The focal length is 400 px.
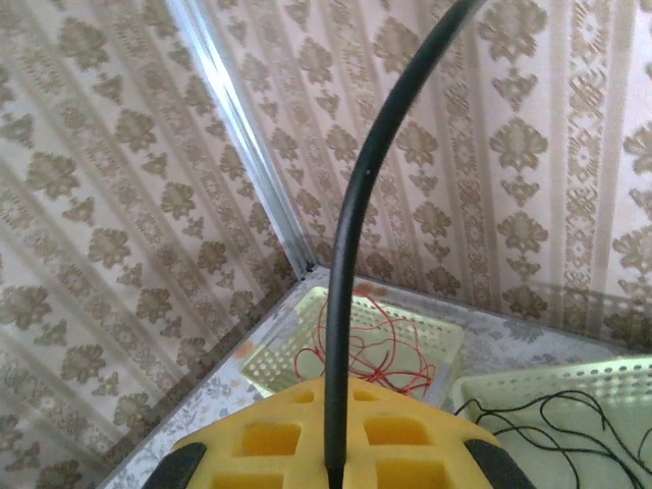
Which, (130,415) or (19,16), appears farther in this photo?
(130,415)

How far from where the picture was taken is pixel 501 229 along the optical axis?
577 mm

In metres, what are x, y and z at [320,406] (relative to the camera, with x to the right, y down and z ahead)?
(-0.002, 0.031, 0.074)

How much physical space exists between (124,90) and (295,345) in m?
0.51

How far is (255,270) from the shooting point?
0.88 m

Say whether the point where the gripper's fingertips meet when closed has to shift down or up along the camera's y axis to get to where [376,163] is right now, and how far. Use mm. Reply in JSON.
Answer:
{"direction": "up", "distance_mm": 47}

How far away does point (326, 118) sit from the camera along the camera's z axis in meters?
0.65

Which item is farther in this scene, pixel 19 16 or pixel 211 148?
pixel 211 148

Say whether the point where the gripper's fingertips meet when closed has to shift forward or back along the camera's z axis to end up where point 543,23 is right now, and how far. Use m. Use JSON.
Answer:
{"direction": "forward", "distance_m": 0.299}

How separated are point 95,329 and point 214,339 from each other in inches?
9.39

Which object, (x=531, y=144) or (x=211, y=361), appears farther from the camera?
(x=211, y=361)

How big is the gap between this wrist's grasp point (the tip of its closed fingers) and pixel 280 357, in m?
0.62

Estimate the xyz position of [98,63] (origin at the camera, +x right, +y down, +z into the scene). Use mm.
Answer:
(-345, -270, 588)

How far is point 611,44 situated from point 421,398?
0.48 m

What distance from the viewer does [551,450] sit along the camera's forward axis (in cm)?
46.9

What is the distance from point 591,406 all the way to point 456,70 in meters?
0.44

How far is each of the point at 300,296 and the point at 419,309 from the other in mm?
262

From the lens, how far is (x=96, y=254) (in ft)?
2.07

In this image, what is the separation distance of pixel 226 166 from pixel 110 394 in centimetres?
46.1

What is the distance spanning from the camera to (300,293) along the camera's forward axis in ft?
2.83

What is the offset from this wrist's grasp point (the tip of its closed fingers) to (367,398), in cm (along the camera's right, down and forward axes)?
(0.6, -0.5, -1.4)

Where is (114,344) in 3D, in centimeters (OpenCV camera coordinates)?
(-36.9, 17.3, 67.8)

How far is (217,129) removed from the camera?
750mm

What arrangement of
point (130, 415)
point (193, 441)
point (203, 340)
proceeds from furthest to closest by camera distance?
point (203, 340) → point (130, 415) → point (193, 441)

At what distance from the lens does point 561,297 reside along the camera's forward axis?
584mm

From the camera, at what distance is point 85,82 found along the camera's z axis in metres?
0.58

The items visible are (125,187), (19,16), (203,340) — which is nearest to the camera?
(19,16)
